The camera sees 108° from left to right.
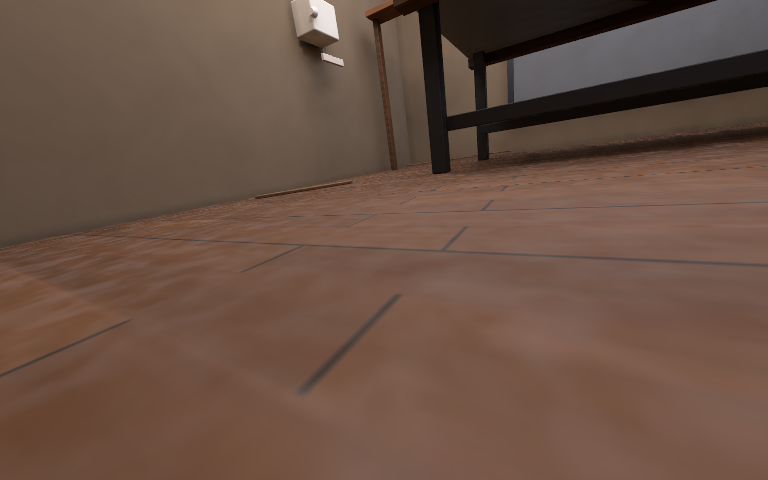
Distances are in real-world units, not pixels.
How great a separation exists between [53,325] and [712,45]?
10.544 feet

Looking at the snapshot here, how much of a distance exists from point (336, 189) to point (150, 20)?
993 millimetres

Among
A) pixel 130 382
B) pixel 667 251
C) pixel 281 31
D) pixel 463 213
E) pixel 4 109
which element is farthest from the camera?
pixel 281 31

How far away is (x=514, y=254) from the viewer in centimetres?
23.3

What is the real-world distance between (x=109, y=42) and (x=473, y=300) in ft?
5.13

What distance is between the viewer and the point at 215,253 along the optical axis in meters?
0.38

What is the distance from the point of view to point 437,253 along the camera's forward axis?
0.856 feet

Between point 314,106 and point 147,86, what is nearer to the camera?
point 147,86

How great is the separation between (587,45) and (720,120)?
3.446 feet

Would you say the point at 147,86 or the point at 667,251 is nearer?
the point at 667,251

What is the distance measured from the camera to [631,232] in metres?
0.24

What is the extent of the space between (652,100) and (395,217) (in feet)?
6.29

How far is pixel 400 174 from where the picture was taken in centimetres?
171.6

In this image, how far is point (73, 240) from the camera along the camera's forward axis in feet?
2.46

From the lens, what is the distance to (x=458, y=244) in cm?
27.8

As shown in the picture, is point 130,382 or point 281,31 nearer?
point 130,382

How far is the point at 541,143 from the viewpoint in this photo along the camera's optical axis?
2531 mm

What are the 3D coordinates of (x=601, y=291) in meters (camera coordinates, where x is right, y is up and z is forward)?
(0.125, -0.030, 0.161)

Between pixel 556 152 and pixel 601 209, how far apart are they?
64.86 inches

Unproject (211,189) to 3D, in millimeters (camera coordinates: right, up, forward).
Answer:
(-829, 243, 1345)

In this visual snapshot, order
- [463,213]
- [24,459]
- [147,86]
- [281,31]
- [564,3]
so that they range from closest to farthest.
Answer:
[24,459]
[463,213]
[147,86]
[564,3]
[281,31]

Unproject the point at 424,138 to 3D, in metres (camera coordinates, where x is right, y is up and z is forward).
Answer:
(0.441, 1.104, 3.046)

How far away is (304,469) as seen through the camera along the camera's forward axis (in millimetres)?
87
